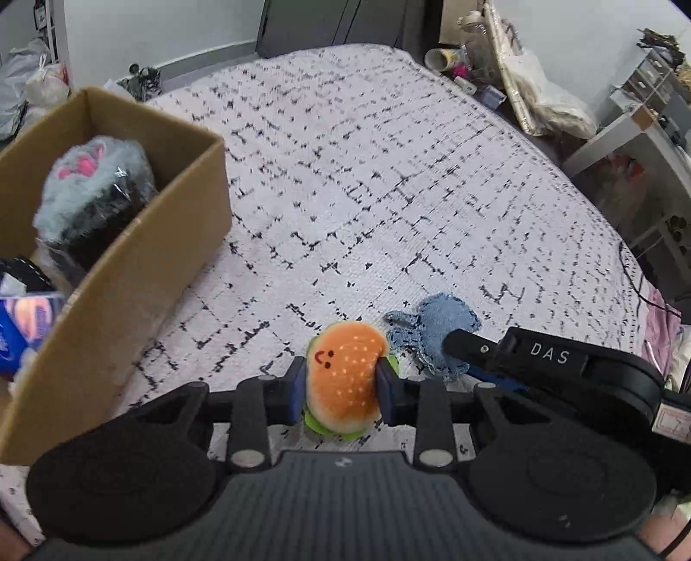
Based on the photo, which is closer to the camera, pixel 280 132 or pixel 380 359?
pixel 380 359

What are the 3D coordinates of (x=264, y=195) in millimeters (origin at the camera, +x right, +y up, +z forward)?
(-64, 76, 251)

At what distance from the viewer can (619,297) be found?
1.086 feet

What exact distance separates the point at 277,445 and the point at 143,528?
0.144m

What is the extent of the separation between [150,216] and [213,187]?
48 mm

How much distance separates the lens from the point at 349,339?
148 mm

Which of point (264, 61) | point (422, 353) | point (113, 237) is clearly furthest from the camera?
point (264, 61)

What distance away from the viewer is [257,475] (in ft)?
0.178

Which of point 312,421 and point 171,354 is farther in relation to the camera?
point 171,354

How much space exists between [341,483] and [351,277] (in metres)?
0.183

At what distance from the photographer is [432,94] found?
424 mm

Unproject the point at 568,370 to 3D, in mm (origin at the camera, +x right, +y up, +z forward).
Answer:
(85, -31, 97)

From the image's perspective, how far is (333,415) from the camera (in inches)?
5.21

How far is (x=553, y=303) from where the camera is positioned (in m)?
0.274

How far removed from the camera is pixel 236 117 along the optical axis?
285 mm

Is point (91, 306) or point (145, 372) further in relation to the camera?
point (145, 372)

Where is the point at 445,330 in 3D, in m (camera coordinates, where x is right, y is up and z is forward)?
(0.071, -0.029, 0.212)

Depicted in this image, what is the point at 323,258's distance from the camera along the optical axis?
23.2cm

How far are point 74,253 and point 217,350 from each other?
106mm

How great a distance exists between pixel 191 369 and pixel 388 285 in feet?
0.486

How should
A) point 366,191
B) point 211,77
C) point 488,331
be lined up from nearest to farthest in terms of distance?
point 488,331, point 366,191, point 211,77

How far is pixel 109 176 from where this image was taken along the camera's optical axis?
0.142 meters

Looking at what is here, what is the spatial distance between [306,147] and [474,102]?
1.176 feet
